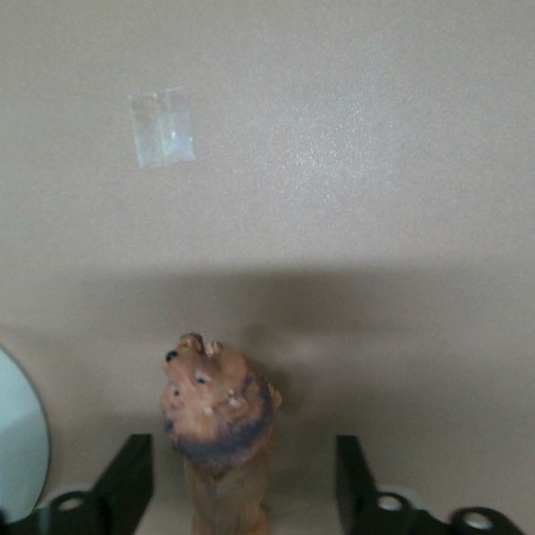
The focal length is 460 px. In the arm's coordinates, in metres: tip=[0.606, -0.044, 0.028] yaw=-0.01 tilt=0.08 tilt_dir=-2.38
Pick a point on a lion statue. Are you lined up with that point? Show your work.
Lion statue: at (219, 450)
Spot straight below the gripper: (243, 457)
Gap right in the picture ≈ -0.002 m
Gap up in the picture ≈ 0.019 m
Picture right, in the arm's axes = (cos(yaw), sin(yaw)) = (cos(-0.01), sin(-0.01)) = (1.000, -0.010)
Picture up, in the arm's axes = (-sin(yaw), cos(yaw)) = (0.010, 1.000)
Move = gap right * picture right + gap up * picture up = -0.002 * (1.000, -0.010) + 0.019 * (0.010, 1.000) = (-0.002, 0.019) m
New position = tip + move = (0.606, -0.044) + (-0.002, 0.019) = (0.604, -0.025) m
Distance to move = sqrt((-0.002)^2 + 0.019^2) = 0.019 m
Lined up (within 0.02 m)? 0.019 < 0.02, so yes
